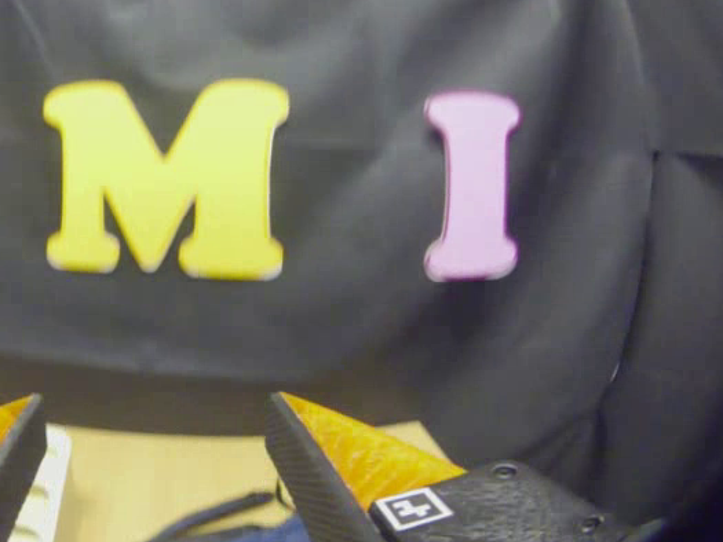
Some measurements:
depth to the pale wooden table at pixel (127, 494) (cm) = 53.1
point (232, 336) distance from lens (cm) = 66.7
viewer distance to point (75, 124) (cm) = 52.6
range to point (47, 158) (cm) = 52.6
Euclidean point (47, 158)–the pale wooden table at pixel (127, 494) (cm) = 59.5
